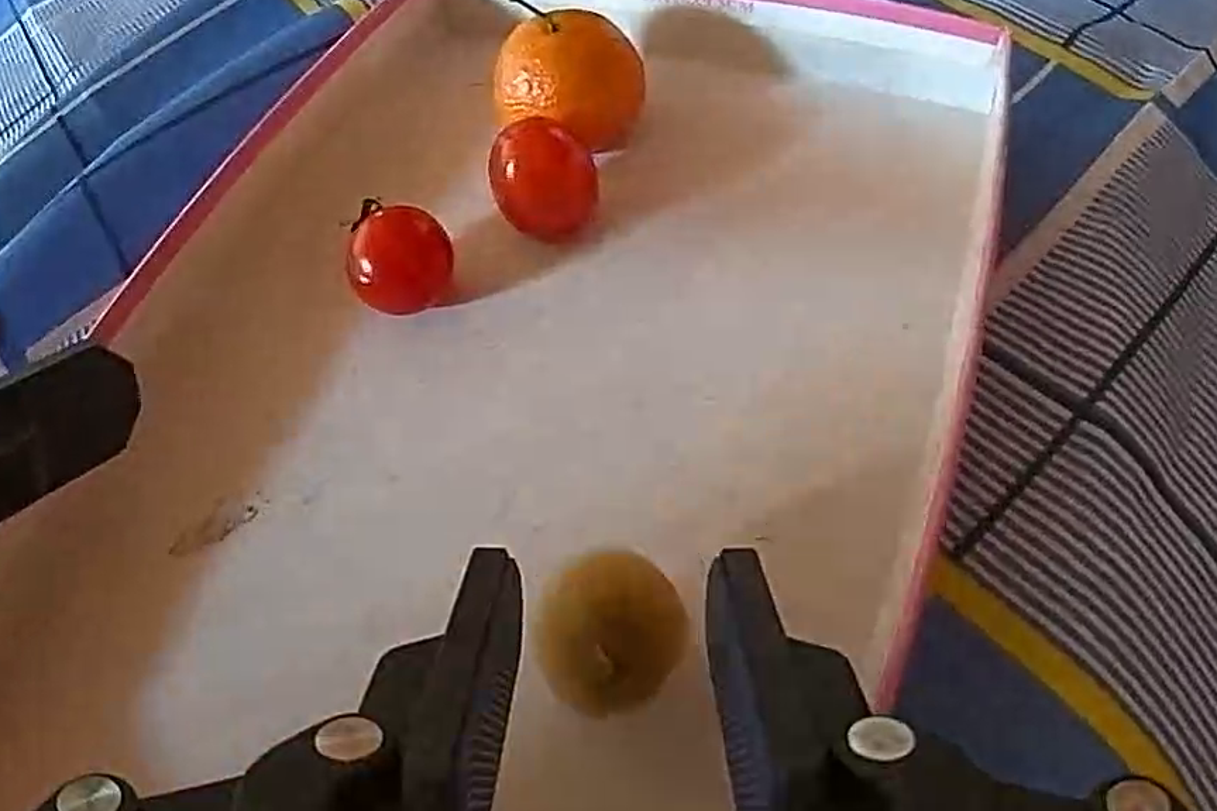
Q: Not the length, the width: how wide is the red fruit at (399, 253)?
A: Maybe 2.5 cm.
Q: Which is further into the scene, the small yellow-brown fruit at (611, 622) or the red fruit at (399, 253)?
A: the red fruit
Q: How far apart, point to point, are the red fruit at (399, 253) and the small yellow-brown fruit at (611, 622)?
A: I'd say 10.2 cm.
